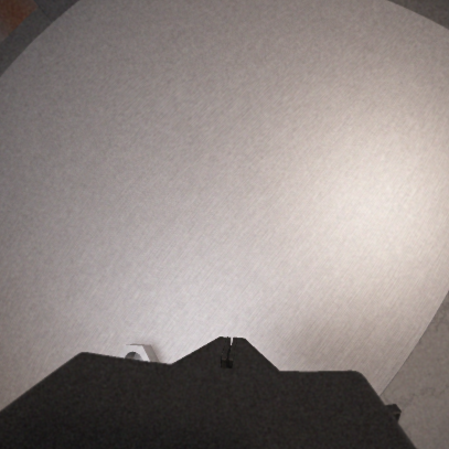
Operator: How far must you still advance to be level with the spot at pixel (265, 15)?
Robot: around 21.3 centimetres
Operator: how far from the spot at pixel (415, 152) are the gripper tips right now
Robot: around 25.7 centimetres
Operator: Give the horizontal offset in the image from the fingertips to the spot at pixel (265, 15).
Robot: 2.7 centimetres to the right
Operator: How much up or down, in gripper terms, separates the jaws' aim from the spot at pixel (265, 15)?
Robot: 38.9 centimetres up
